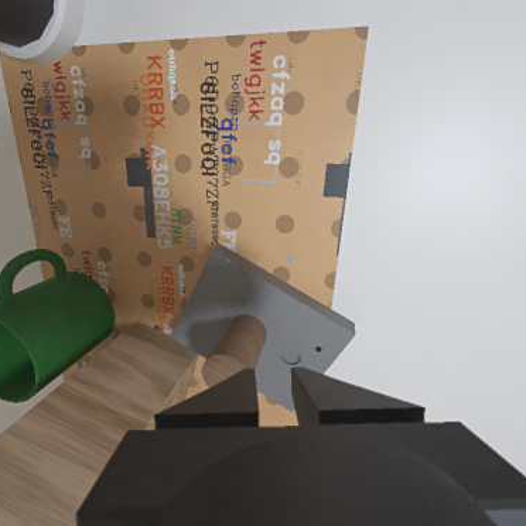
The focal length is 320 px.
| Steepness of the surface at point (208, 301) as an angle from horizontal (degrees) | 0 degrees |
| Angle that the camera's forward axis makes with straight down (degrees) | 21 degrees |
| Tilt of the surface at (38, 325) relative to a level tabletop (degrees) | 90 degrees |
